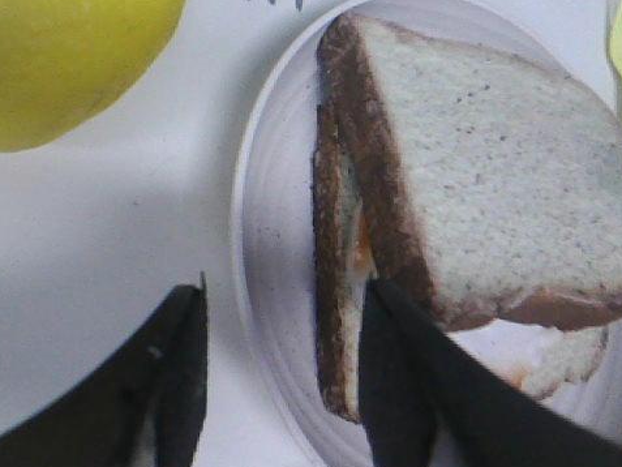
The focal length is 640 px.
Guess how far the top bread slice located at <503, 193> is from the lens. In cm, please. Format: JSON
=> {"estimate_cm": 20.8}
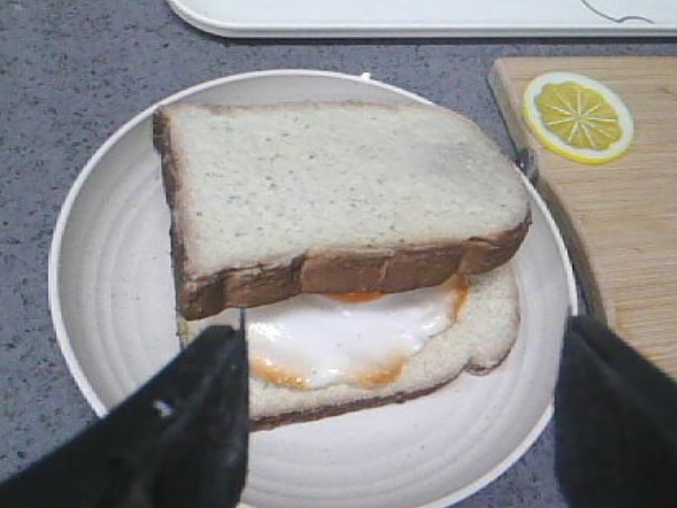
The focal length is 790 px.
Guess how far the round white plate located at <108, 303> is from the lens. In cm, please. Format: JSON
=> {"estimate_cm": 29.8}
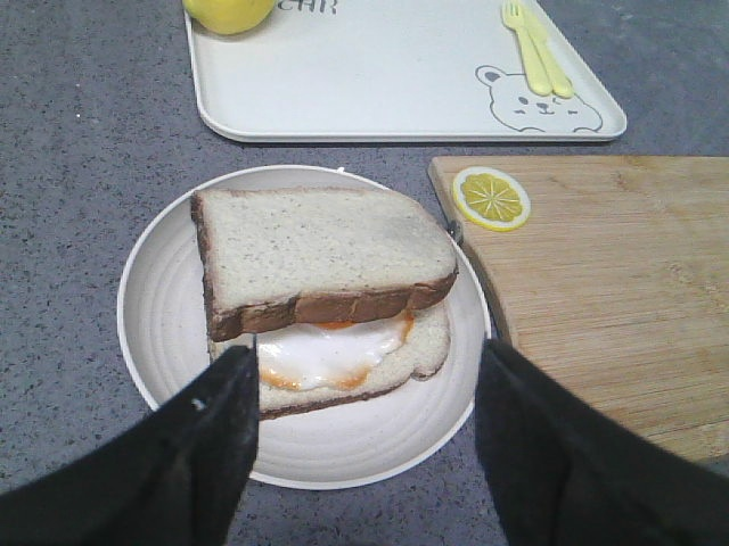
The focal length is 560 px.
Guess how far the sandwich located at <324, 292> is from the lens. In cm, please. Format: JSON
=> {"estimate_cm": 27.1}
